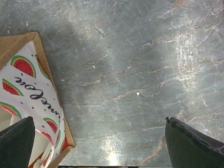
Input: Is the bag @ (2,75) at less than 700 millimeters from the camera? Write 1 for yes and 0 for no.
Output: 1
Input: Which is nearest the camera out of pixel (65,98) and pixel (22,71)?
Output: pixel (22,71)
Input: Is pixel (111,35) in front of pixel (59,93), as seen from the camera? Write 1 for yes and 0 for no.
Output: 1
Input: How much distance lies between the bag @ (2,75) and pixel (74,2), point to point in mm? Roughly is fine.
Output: 137 millimeters
